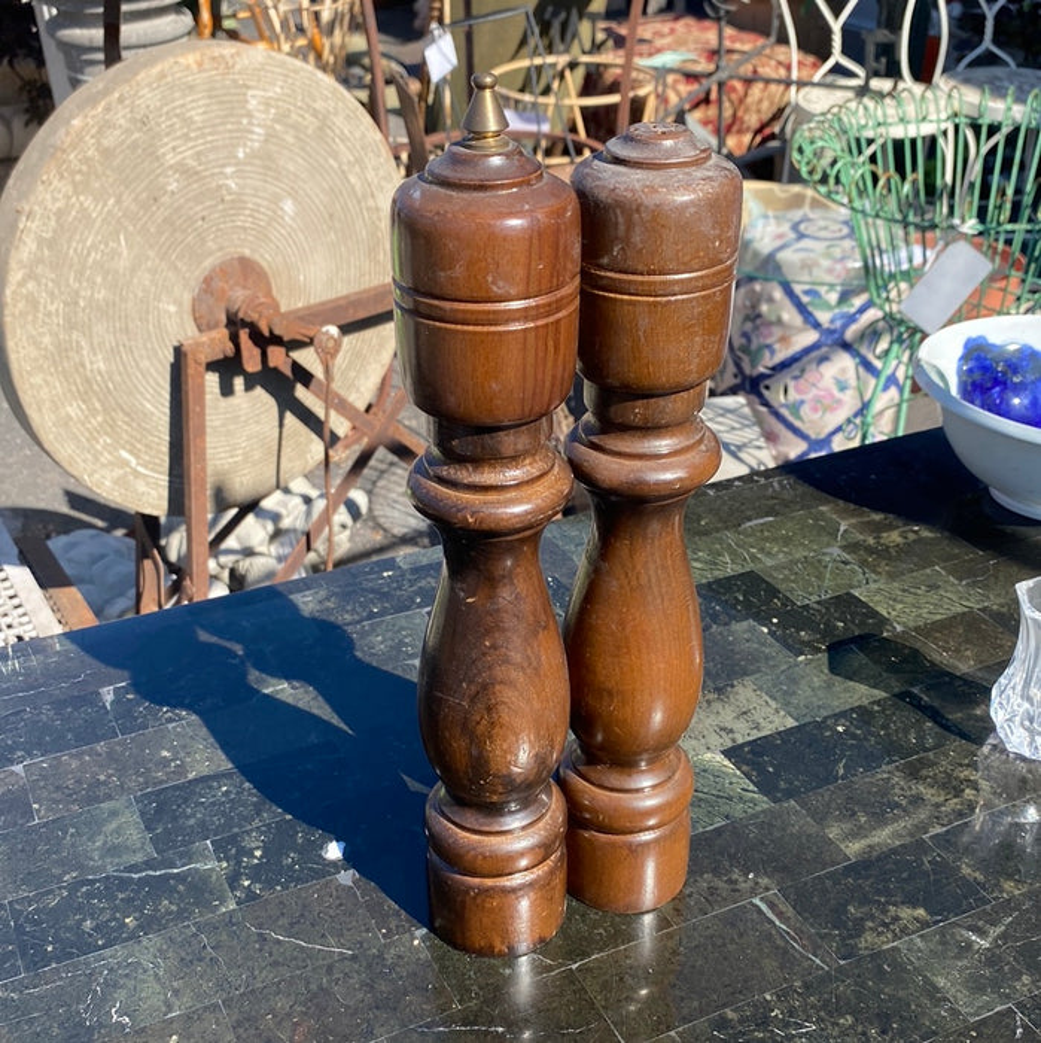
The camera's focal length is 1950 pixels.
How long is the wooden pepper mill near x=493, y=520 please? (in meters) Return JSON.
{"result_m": 0.392}
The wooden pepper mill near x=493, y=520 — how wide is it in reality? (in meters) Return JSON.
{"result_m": 0.062}
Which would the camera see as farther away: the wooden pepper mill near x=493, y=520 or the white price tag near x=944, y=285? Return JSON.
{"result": "white price tag"}
